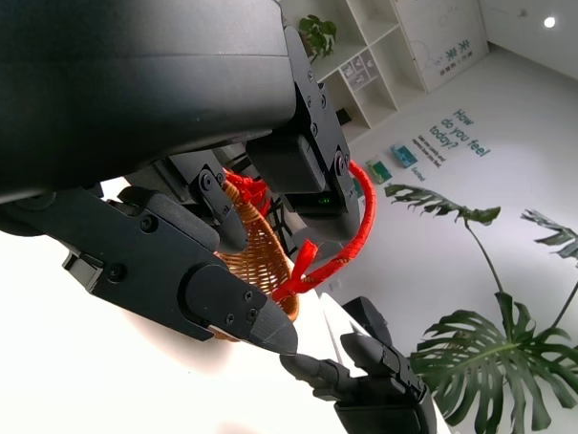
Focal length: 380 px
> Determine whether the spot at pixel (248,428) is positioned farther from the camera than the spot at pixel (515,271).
nope
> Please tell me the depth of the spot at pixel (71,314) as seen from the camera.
25.8 cm
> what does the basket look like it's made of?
it looks like woven wicker or something similar.
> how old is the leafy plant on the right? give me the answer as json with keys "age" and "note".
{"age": null, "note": "can't tell the plant's age from a photo"}
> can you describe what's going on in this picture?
black robotic hands are close to the camera around a wicker basket with a red wrapped handle, over a bright white surface. the view is tilted, with a big leafy green plant on the right and white shelves and a wall with lettering in the background.
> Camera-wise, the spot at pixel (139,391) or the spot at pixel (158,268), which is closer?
the spot at pixel (158,268)
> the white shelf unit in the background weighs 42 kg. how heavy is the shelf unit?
42 kg
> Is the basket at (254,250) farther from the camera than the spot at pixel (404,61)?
nope
